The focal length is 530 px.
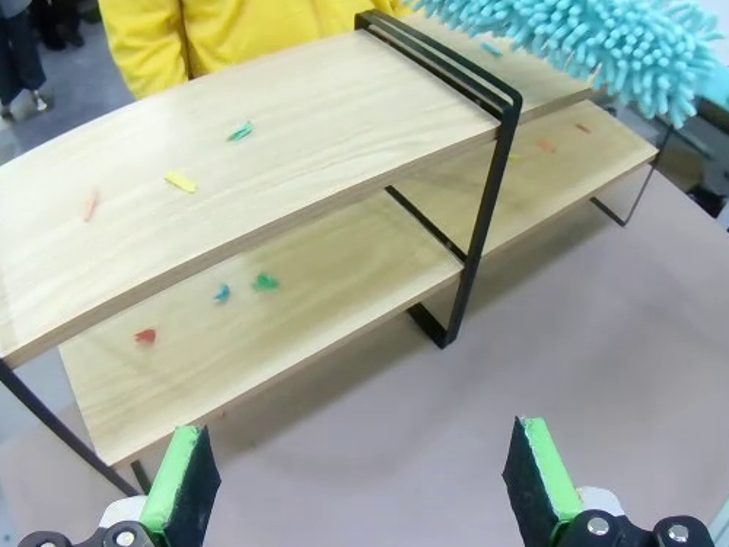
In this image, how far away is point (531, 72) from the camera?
457mm

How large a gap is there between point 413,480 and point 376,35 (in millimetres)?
471

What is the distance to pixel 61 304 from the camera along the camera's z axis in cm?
28.3

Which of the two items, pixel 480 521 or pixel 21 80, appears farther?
pixel 21 80

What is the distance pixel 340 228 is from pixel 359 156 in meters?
0.208

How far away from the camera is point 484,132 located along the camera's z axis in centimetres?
39.5

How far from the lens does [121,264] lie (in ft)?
0.995

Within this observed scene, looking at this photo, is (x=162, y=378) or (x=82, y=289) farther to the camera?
(x=162, y=378)

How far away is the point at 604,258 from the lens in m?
0.770

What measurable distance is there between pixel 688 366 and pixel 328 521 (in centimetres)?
53.7

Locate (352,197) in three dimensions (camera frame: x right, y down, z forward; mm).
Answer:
(-8, -52, 359)

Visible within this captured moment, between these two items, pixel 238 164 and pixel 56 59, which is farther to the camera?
pixel 56 59

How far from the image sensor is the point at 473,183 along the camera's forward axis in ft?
2.057

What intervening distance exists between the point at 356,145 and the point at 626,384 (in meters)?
0.498

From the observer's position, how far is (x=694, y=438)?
585 millimetres

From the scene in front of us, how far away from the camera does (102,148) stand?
37.5cm

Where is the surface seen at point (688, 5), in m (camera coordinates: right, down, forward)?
(0.249, -0.208, 0.315)
